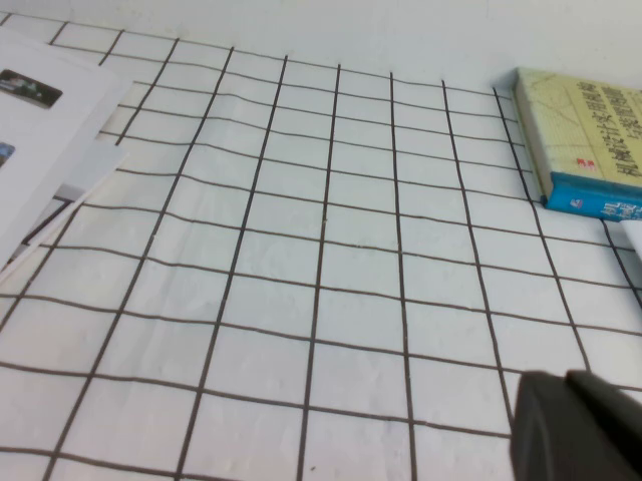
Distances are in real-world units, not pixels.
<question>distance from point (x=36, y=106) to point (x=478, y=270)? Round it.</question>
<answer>~12 inches</answer>
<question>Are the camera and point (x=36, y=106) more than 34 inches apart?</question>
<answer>no</answer>
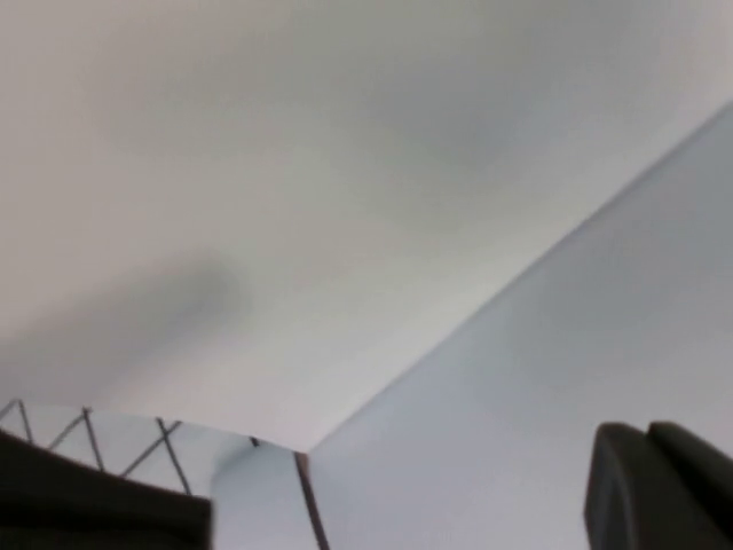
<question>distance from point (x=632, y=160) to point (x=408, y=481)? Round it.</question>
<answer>~5 inches</answer>
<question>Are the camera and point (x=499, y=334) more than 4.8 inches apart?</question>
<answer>yes</answer>
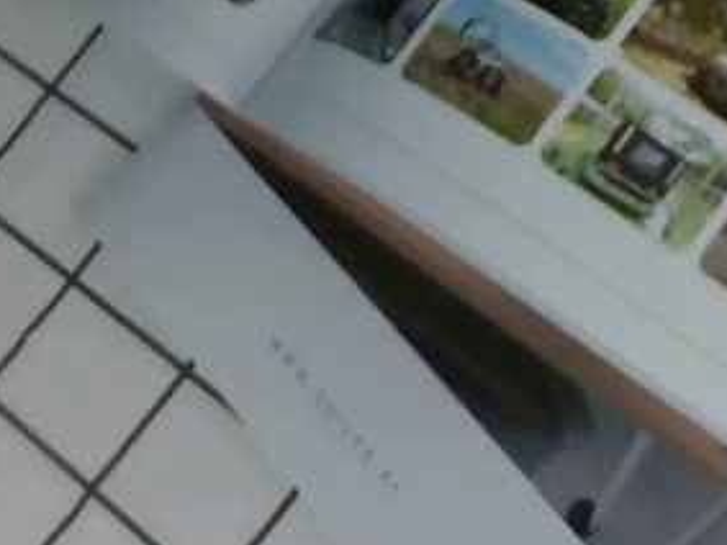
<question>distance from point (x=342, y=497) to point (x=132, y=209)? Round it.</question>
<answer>~4 inches</answer>
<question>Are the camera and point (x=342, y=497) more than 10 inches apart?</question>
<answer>yes</answer>
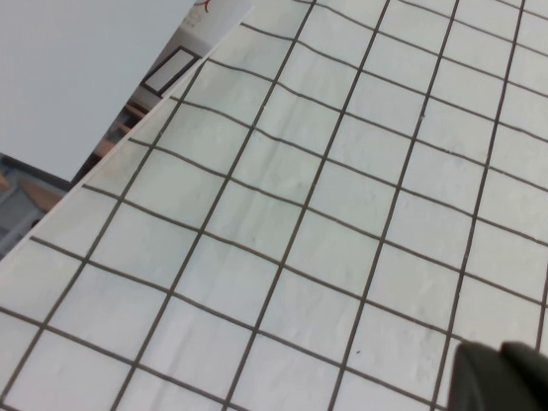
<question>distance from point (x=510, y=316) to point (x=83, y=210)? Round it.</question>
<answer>~10 inches</answer>
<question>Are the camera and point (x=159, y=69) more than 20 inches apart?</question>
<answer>no</answer>
